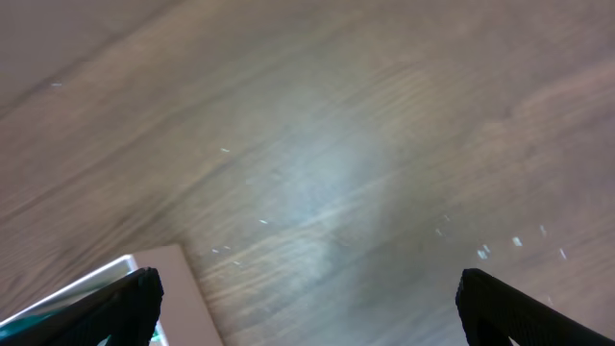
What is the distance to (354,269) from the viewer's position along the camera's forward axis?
38.6 centimetres

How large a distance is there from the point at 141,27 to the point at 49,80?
0.169 meters

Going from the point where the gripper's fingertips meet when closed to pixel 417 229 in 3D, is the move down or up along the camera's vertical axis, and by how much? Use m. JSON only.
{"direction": "down", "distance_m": 0.035}

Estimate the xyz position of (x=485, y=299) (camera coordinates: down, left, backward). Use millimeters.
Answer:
(33, -46, -79)

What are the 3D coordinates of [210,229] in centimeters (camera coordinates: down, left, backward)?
(7.7, 12.6, -41.7)

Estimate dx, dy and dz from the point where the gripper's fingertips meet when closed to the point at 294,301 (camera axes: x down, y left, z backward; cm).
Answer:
(12.8, 1.3, -29.7)

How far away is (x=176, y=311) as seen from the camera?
34.2cm

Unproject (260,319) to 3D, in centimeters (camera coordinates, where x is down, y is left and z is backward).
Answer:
(18.8, 5.6, -39.5)

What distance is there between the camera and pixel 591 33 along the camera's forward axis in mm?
377

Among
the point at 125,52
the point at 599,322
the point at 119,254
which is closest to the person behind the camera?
the point at 599,322

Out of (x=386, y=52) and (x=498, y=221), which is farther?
(x=386, y=52)

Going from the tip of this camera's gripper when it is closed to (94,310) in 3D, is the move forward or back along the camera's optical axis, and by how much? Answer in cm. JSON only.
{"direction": "back", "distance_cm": 2.6}

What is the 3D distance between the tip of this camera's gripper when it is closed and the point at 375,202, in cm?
30.9

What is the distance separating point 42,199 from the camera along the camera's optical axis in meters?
0.459

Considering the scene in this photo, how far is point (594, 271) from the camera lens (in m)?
0.348

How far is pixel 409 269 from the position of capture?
0.376m

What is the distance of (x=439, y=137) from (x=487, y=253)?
149 millimetres

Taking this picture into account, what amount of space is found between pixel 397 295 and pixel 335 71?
296 mm

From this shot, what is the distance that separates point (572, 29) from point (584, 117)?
0.112 meters

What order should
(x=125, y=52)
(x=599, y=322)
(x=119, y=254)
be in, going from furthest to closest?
1. (x=125, y=52)
2. (x=119, y=254)
3. (x=599, y=322)

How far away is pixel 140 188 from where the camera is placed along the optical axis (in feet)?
1.438

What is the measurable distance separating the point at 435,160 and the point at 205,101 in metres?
0.320

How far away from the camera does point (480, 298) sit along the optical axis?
3.19 inches

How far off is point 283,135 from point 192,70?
0.551ft

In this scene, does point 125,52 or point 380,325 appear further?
point 125,52

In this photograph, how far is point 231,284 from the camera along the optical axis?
405 mm

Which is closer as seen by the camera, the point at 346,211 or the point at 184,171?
the point at 346,211
